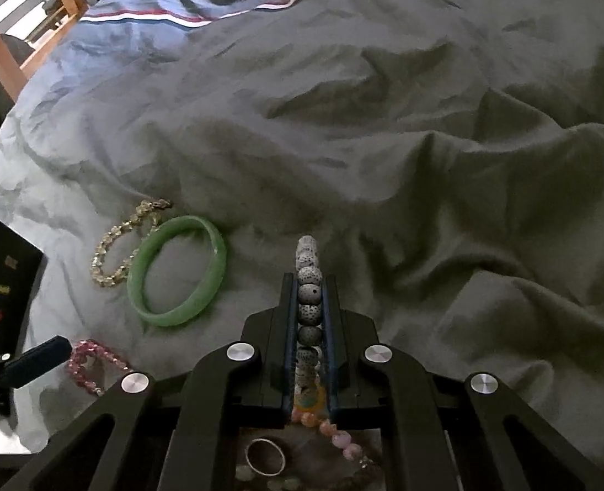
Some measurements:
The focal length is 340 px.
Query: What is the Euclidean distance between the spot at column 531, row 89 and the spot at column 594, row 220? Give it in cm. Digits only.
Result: 8.5
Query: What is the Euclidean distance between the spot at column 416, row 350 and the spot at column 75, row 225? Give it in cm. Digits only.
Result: 28.2
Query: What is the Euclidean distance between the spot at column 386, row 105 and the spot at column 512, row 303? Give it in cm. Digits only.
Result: 12.6
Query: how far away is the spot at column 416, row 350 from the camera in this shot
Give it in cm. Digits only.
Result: 13.0
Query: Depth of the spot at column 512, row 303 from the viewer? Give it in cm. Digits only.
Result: 11.6
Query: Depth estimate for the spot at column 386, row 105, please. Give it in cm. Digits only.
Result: 17.8
